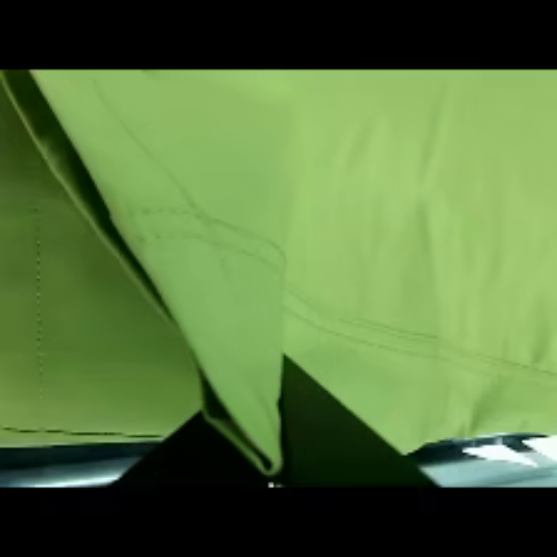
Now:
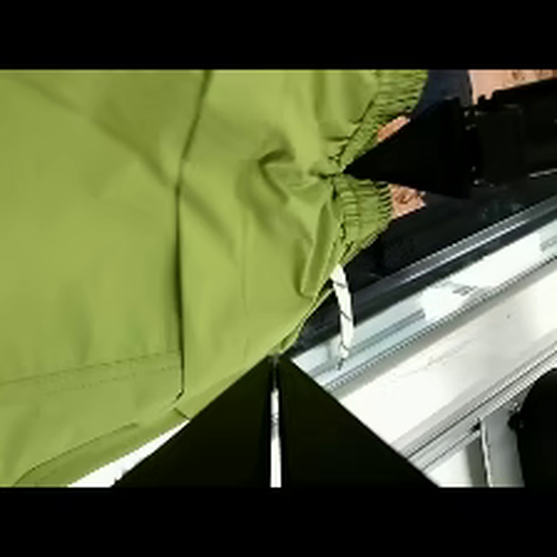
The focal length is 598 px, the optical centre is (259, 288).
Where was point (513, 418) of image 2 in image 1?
out of view
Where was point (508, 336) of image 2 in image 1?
out of view
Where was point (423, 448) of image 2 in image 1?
out of view
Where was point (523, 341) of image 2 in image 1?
out of view
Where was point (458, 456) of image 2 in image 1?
out of view
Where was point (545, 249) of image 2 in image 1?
out of view
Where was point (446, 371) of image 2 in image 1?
out of view
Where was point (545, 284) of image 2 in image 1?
out of view
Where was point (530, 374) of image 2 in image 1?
out of view
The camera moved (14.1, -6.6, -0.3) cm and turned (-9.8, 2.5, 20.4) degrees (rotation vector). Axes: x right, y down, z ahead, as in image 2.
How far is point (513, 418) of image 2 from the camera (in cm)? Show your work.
In image 1: out of view, so can't triangulate
Estimated depth ~ 52.5 cm
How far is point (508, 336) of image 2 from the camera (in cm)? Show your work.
In image 1: out of view, so can't triangulate
Estimated depth ~ 53.0 cm
